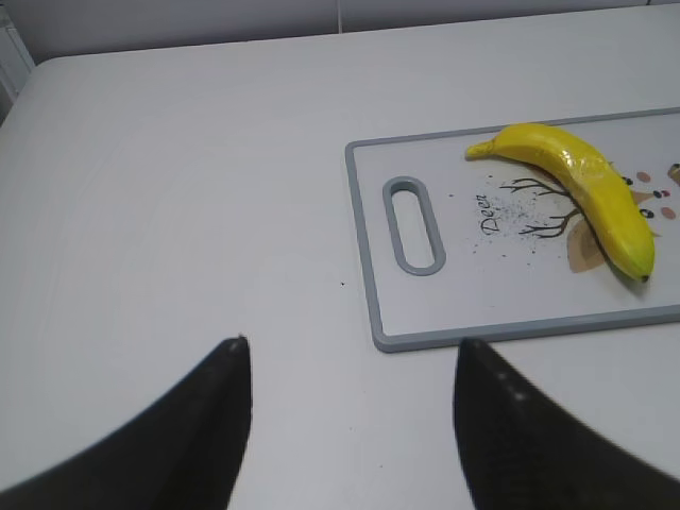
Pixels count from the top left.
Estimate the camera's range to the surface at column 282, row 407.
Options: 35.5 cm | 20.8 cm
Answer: 35.5 cm
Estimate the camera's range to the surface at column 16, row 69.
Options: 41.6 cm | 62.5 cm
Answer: 62.5 cm
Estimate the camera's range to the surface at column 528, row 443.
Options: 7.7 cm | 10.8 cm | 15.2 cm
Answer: 7.7 cm
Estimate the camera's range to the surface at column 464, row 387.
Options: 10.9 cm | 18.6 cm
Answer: 10.9 cm
